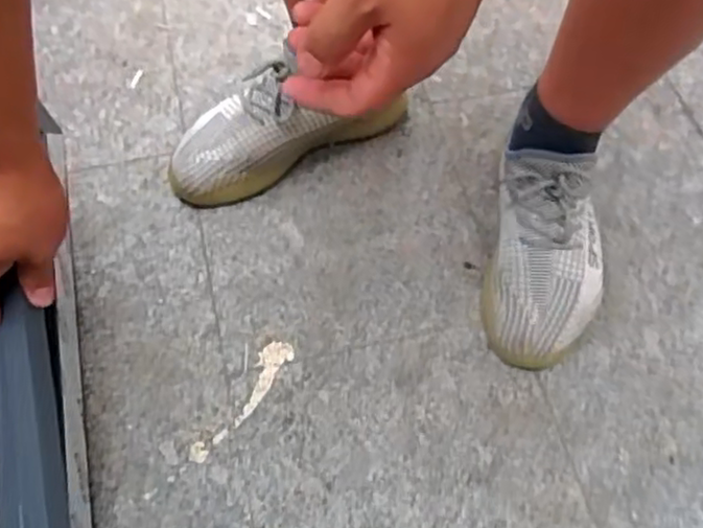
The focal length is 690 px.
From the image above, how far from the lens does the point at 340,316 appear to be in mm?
707

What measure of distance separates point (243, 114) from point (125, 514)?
421 millimetres

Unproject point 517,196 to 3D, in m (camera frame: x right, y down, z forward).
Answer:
(0.159, -0.062, 0.675)

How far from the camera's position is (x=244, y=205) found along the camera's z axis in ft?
2.55

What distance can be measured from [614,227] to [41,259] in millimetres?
577

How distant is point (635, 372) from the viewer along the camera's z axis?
67.8 cm

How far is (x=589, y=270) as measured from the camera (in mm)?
678

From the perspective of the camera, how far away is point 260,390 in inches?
26.01

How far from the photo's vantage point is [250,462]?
2.045ft

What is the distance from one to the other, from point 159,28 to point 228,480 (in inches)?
23.80

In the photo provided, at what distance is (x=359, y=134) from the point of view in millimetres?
828

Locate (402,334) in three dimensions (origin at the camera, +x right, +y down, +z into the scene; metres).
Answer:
(0.051, 0.073, 0.696)

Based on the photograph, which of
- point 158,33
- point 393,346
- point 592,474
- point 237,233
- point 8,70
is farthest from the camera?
point 158,33

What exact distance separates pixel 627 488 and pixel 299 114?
1.605 feet

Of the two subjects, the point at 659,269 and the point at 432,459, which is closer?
the point at 432,459

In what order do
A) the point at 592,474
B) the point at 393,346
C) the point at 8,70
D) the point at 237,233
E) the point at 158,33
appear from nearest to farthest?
1. the point at 8,70
2. the point at 592,474
3. the point at 393,346
4. the point at 237,233
5. the point at 158,33

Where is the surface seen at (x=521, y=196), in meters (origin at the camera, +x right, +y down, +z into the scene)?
(0.162, -0.062, 0.674)

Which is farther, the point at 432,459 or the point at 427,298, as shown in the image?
the point at 427,298

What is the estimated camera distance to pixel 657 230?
0.77 metres

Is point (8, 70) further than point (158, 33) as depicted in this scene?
No

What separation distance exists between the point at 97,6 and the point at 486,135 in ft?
1.77

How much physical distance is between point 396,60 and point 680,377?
1.560ft

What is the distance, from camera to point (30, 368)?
53.7 centimetres
